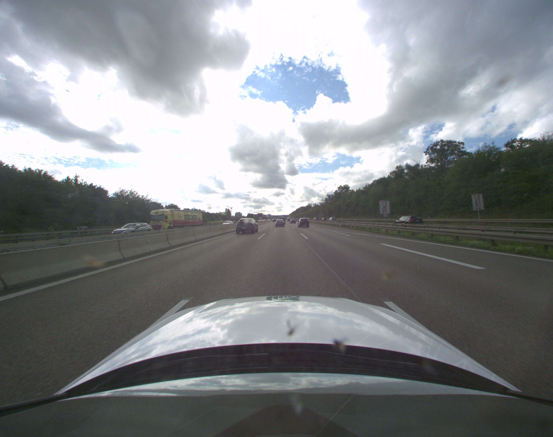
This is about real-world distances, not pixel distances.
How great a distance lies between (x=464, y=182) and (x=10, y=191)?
3024 inches

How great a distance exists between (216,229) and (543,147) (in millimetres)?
40623

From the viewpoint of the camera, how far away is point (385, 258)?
754 centimetres

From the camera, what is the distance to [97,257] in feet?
24.0

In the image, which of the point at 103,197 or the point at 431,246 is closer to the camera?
the point at 431,246

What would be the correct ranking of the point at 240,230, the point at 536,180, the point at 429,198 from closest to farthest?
the point at 240,230
the point at 536,180
the point at 429,198

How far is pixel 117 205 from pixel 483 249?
8114 cm

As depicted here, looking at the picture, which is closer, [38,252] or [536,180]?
[38,252]

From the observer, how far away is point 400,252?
29.0ft

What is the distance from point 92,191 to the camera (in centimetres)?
5578

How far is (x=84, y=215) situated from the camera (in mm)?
53085

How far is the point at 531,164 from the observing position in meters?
25.1

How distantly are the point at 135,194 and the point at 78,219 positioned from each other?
21.4 metres

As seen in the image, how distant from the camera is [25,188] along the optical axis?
3941cm

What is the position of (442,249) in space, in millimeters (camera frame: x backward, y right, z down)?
(-9583, 7520, 1460)

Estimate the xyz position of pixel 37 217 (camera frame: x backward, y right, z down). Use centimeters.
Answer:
(-4168, -4884, 9)

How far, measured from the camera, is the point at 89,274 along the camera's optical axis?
594 cm

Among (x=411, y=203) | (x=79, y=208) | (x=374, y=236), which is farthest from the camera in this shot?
(x=79, y=208)

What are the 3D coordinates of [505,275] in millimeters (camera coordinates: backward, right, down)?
(-5272, 5734, 1454)

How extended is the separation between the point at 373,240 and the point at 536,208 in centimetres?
2187

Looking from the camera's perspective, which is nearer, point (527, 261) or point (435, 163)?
point (527, 261)

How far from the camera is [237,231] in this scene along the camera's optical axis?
20.1 m

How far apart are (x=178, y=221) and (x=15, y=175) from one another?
32281 mm
